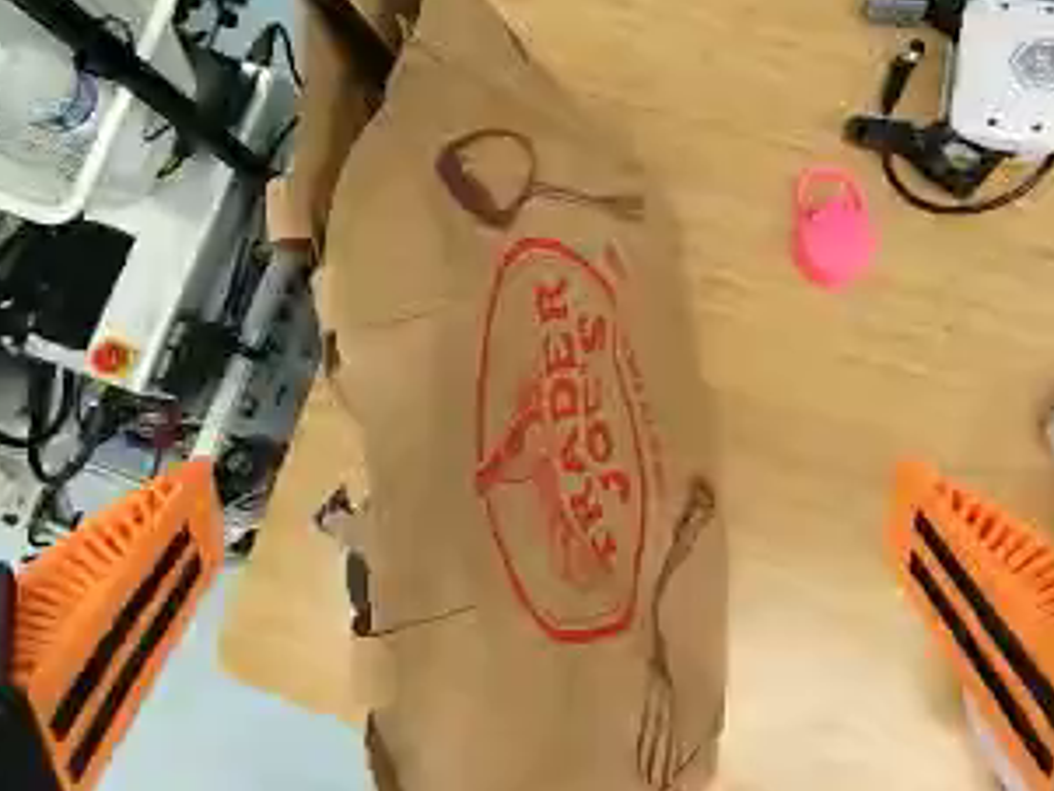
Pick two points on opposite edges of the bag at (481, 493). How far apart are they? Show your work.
True size ≈ 30.1 cm
Endpoints: (271, 493), (719, 493)
Size in the image = 719 - 271 = 448 px
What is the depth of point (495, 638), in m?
0.30
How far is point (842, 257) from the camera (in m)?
0.55
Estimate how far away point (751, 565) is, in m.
0.54
